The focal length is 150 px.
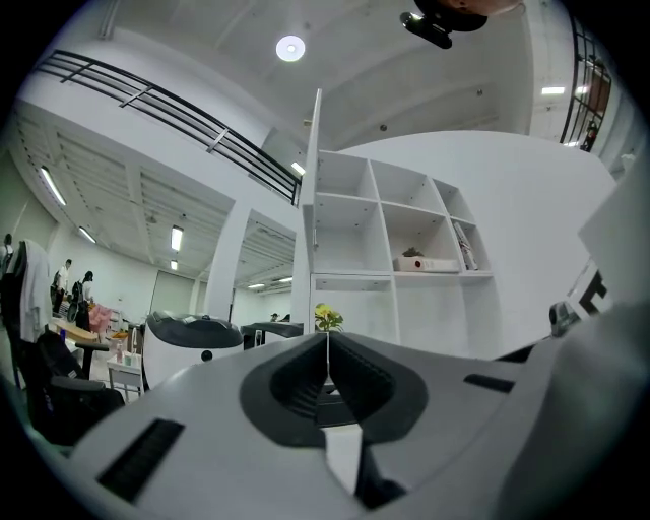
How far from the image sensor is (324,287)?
58.8cm

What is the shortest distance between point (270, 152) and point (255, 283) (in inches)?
178.75

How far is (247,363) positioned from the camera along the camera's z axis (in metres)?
0.06

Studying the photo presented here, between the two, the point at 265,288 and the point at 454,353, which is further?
the point at 265,288

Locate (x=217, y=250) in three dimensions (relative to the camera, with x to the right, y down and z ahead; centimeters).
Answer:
(-115.2, -10.1, 143.6)

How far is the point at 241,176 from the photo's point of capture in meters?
1.67

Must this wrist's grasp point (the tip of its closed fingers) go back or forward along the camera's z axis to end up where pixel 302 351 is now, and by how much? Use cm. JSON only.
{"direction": "back", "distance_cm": 3.0}

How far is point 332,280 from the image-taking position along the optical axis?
19.51 inches

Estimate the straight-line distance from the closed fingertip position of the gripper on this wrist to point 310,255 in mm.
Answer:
248

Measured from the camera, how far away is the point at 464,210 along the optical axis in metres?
0.77

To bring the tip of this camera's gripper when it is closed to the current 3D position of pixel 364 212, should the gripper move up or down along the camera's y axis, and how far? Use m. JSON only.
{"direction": "up", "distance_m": 0.273}

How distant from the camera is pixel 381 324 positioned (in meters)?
0.54

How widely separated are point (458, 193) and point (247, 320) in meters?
6.87

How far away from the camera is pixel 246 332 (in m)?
1.14

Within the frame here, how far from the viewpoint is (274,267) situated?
164.12 inches

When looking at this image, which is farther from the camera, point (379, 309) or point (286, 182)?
point (286, 182)

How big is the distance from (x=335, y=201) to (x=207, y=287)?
5.096 ft

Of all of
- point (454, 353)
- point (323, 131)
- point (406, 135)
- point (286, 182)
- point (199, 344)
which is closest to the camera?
point (199, 344)

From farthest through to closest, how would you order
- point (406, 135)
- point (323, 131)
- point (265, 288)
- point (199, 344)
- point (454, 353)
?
point (265, 288), point (323, 131), point (406, 135), point (454, 353), point (199, 344)

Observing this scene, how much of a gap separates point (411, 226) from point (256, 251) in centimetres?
318.3

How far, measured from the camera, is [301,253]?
207.4 cm

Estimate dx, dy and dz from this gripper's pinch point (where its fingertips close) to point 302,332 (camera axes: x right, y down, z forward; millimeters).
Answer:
(-180, 469, 922)

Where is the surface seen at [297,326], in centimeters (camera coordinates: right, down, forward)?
(-21.6, 49.6, 107.5)

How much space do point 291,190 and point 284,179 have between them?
0.25 m

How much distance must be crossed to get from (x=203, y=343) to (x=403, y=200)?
4.665 feet

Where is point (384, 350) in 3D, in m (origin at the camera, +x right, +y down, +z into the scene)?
(0.033, 0.051, 0.076)

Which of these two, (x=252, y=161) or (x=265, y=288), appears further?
(x=265, y=288)
